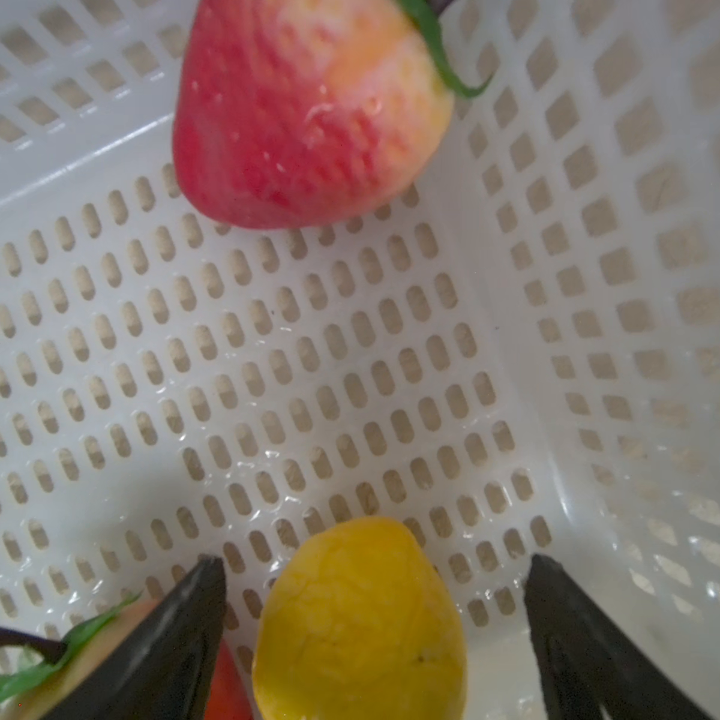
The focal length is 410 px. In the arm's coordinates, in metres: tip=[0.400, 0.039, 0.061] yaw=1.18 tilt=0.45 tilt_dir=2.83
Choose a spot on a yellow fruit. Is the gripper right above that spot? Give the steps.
Yellow fruit: pixel (362, 623)
Going straight down, the gripper lands at: (371, 586)
Offset right in the image ≈ -0.002 m
Offset up in the image ≈ 0.001 m
Image right, in the arm's axes = (cos(yaw), sin(yaw)) = (cos(1.18), sin(1.18)) = (0.381, 0.925)
Image up, in the arm's axes = (-sin(yaw), cos(yaw)) = (-0.925, 0.381)
Move = offset right × image right + offset up × image up = -0.002 × (0.381, 0.925) + 0.001 × (-0.925, 0.381) = (-0.002, -0.001) m
Goal = tip + move = (0.400, 0.039) + (-0.002, -0.001) = (0.398, 0.038) m
Distance to move = √((-0.002)² + (-0.001)²) = 0.002 m
Lined up (within 0.02 m)? 0.002 < 0.02, so yes
